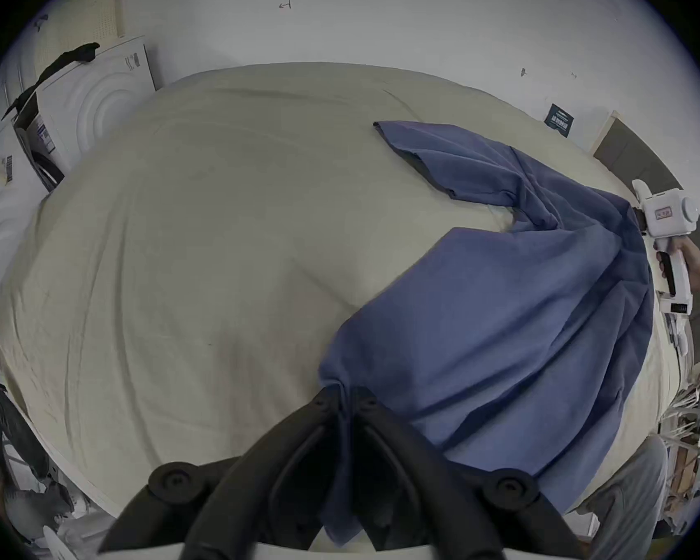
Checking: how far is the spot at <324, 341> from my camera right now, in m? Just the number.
0.125
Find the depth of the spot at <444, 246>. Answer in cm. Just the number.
16.1
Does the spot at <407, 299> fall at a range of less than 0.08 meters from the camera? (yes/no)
no
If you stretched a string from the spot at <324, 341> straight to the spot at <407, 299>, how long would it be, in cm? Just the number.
5.5
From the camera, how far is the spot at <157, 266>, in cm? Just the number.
13.7
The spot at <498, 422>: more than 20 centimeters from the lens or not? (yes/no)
no
